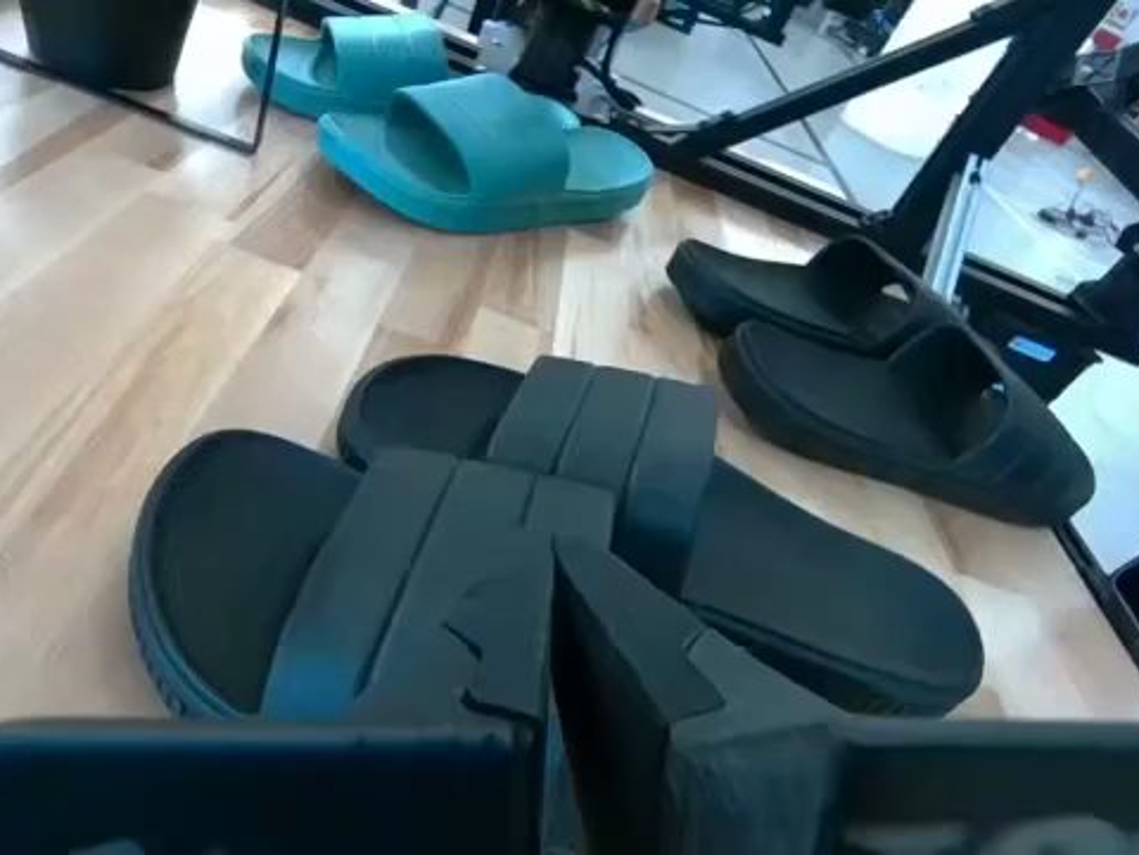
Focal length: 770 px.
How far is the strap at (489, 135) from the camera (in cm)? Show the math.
Physical size ≈ 10.9 cm
Endpoints: (390, 135), (563, 135)
Apparent size = 563 − 390 = 173 px
Depth = focal length × physical size / apparent size = 770 × 10.9 / 173 = 48.5 cm
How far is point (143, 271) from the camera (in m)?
0.345
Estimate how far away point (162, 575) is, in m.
0.204
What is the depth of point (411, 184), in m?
0.450
